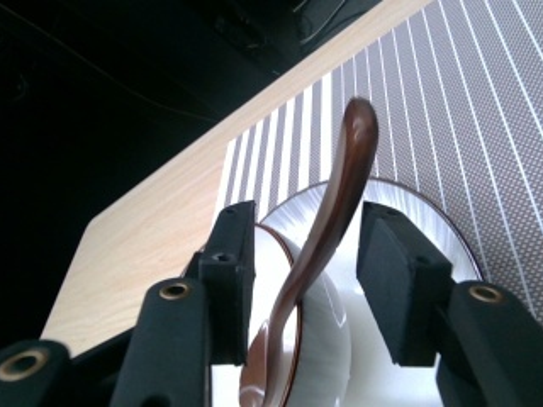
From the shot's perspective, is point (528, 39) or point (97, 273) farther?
point (97, 273)

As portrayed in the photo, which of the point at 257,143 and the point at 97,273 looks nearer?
the point at 257,143

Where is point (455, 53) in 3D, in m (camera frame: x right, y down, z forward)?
(0.121, -0.099, 0.241)

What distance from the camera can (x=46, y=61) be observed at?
1.25m

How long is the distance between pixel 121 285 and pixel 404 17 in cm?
43.8

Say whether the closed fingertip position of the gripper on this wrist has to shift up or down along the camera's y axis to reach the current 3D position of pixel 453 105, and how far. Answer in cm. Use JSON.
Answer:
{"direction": "up", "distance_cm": 6.6}

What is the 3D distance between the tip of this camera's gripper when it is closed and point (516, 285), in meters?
0.11

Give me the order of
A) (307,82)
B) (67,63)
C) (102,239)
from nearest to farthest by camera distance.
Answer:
1. (307,82)
2. (102,239)
3. (67,63)

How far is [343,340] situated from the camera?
0.493ft

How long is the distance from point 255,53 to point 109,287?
141.9 cm

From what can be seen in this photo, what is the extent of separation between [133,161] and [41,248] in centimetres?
49.0

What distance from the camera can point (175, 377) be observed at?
5.0cm

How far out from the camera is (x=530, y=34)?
8.14 inches

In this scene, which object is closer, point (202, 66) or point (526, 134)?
point (526, 134)

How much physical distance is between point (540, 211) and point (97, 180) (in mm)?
1454

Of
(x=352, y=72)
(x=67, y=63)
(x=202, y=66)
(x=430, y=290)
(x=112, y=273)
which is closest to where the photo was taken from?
(x=430, y=290)

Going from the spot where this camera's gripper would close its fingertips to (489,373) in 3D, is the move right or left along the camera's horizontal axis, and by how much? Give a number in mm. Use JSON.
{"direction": "right", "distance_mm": 22}

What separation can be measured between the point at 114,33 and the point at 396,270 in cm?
152.8

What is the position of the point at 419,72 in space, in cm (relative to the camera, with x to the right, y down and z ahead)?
(10.4, -9.2, 25.8)

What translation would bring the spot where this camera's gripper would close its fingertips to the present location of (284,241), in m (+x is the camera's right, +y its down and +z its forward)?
(-0.003, 0.010, 0.050)

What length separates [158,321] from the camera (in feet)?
0.20

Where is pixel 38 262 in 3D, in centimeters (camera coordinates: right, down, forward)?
(-75.0, 18.8, 117.8)

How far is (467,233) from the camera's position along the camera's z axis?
18.2cm

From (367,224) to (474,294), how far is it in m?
0.04

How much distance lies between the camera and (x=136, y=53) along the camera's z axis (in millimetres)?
1393

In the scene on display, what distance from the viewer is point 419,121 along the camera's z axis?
0.779ft

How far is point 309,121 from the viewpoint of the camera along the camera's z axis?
0.33m
